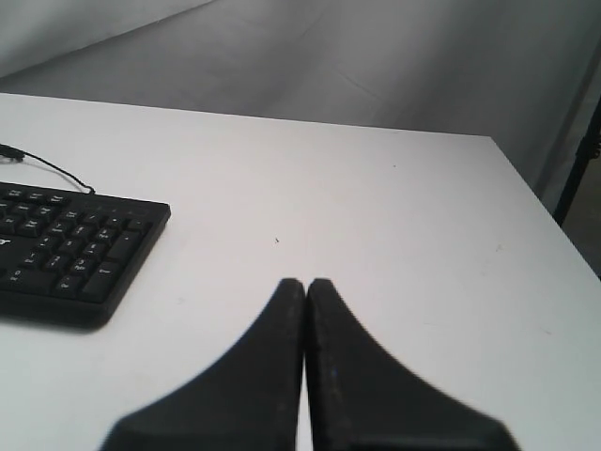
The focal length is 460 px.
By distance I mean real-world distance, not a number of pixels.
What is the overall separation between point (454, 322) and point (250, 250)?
18.1cm

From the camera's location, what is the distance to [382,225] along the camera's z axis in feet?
1.53

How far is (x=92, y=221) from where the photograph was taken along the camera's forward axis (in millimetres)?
396

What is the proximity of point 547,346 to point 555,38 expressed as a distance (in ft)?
1.97

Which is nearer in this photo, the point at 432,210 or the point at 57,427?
the point at 57,427

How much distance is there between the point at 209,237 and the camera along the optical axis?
42.7 centimetres

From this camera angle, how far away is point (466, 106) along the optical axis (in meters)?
0.84

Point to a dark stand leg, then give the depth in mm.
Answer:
(577,175), 781 mm

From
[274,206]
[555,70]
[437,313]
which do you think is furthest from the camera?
[555,70]

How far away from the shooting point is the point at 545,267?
1.399 ft

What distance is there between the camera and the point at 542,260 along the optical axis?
0.44m

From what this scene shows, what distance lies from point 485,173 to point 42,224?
488 mm

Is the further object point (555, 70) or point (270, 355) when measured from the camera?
point (555, 70)

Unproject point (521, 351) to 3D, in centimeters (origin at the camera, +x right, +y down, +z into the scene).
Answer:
(16.2, 10.5, 34.0)

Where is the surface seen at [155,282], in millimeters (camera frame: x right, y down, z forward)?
(-115, 60, 372)

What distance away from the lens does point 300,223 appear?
0.46m

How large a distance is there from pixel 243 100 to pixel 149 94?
18.3cm

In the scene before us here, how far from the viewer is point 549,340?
35.1 centimetres
